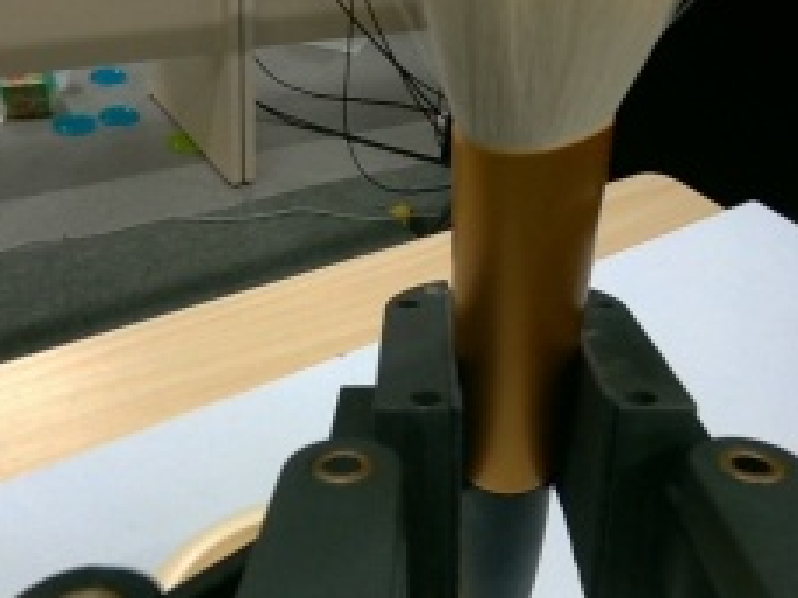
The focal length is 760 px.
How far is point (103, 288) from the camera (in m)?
1.493
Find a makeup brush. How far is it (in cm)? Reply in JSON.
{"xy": [526, 78], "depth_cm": 6.9}
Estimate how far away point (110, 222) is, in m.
1.669
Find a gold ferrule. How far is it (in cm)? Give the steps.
Position in the image: (526, 197)
Edges: (456, 309), (582, 309)
Apparent size = 582 - 456 = 126 px
Physical size: about 1.4 cm
Depth = focal length * physical size / apparent size = 760 * 1.4 / 126 = 8.4 cm
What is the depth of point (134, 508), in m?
0.327
